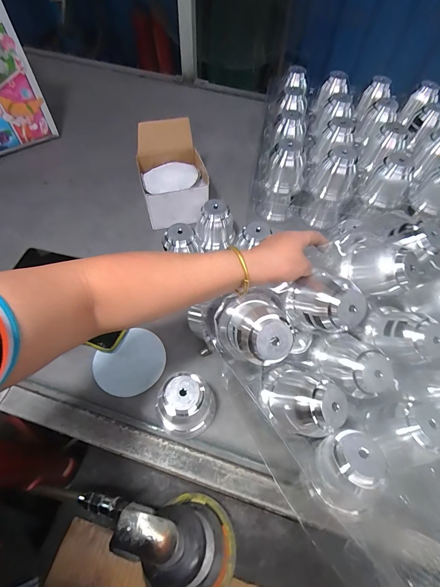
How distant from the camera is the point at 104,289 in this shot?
29.1cm

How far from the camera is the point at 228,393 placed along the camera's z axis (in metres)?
0.48

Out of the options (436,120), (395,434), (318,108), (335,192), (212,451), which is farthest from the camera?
(318,108)

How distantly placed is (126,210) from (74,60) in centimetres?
96.3

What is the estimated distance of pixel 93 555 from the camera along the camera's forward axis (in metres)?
0.38

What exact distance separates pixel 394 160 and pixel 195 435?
0.62 meters

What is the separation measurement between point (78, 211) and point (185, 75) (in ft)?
2.10

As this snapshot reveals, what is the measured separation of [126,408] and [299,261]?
34.6 centimetres

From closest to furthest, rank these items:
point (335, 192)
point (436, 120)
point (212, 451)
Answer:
point (212, 451), point (335, 192), point (436, 120)

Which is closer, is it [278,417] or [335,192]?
[278,417]

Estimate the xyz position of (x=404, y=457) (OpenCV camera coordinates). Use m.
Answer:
(0.236, 0.210, 0.379)

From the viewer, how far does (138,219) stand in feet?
2.32

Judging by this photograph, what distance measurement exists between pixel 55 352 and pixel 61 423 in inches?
9.56

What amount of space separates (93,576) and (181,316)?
1.203 feet

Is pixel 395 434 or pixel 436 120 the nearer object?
pixel 395 434

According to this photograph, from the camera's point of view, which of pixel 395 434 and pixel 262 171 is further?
pixel 262 171

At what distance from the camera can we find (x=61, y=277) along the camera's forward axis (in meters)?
0.27

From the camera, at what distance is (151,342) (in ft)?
1.72

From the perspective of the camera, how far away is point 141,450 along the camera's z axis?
0.44 meters

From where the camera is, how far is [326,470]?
344 millimetres

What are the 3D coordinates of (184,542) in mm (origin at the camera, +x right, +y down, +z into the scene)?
(-38, 267, 319)

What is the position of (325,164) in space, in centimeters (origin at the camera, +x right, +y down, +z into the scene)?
(21.3, -25.9, 59.9)

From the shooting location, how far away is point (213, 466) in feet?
1.41
